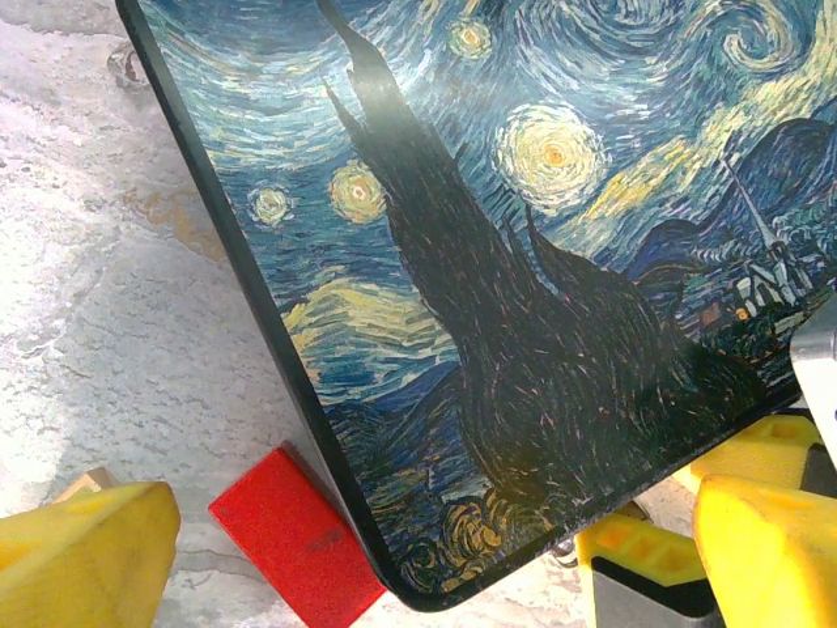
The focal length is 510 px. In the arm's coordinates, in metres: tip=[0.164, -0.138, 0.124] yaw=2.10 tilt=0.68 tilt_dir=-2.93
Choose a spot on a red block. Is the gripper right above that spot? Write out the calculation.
Red block: pixel (294, 539)
Spot straight below the gripper: (397, 483)
Gap right in the picture ≈ -0.023 m
Gap up in the picture ≈ -0.024 m
Picture right, in the arm's axes = (cos(yaw), sin(yaw)) = (cos(2.10), sin(2.10)) = (-0.505, 0.863)
Picture up, in the arm's axes = (-sin(yaw), cos(yaw)) = (-0.863, -0.505)
Move = gap right × picture right + gap up × picture up = -0.023 × (-0.505, 0.863) + (-0.024) × (-0.863, -0.505) = (0.032, -0.008) m
New position = tip + move = (0.164, -0.138) + (0.032, -0.008) = (0.196, -0.146) m
Distance to move = √(0.032² + (-0.008)²) = 0.033 m
Lined up (within 0.02 m)? 0.033 ≥ 0.02, so no
